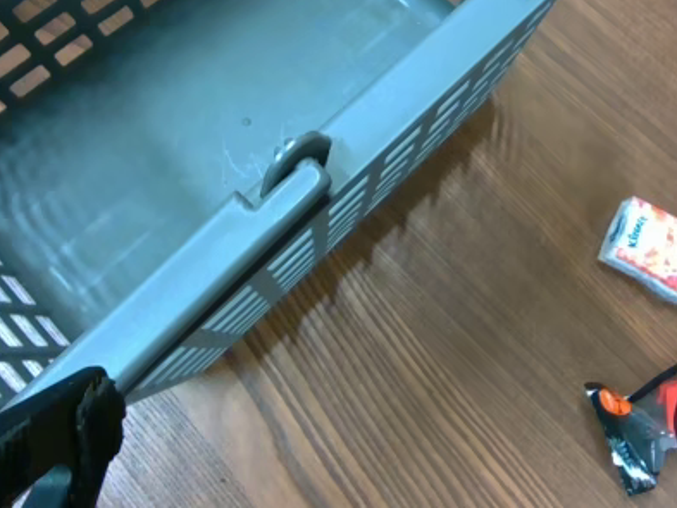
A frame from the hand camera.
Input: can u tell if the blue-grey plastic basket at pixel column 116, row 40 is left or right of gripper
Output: It's left for the blue-grey plastic basket.
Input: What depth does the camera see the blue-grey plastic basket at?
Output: Its depth is about 412mm.
